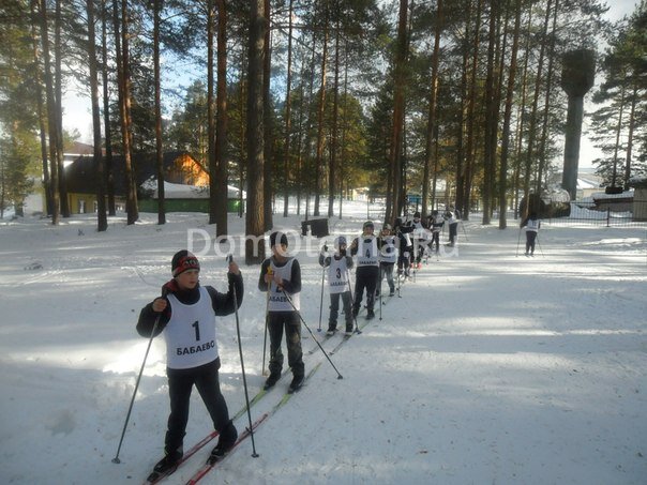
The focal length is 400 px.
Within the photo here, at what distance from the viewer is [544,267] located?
13.1m

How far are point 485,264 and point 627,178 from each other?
105ft

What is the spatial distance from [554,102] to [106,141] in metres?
25.2

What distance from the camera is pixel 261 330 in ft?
23.8

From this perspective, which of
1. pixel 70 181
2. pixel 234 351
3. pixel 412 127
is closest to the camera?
pixel 234 351

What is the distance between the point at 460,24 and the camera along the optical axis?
720 inches

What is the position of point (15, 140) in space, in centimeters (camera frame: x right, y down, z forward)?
(-2760, -912, 3625)

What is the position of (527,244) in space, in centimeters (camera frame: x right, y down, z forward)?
(781, 8, 1549)

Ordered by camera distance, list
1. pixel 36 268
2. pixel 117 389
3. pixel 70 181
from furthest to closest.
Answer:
1. pixel 70 181
2. pixel 36 268
3. pixel 117 389

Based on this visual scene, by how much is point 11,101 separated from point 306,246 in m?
17.0

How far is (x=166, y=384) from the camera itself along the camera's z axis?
500 cm

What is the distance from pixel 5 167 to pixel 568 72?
45265 mm

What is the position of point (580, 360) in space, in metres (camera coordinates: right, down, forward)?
(3.68, 1.69, 5.80)

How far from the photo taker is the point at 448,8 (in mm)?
16672

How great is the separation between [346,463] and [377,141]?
30879mm

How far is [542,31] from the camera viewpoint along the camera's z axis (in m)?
19.8

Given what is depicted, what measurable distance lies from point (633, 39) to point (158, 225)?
30453 mm

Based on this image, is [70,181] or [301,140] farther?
[70,181]

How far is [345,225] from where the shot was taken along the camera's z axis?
81.2ft

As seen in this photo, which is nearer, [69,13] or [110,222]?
[69,13]

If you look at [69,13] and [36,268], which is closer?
[36,268]

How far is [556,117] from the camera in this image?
71.6 feet

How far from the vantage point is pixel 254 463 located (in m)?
3.68
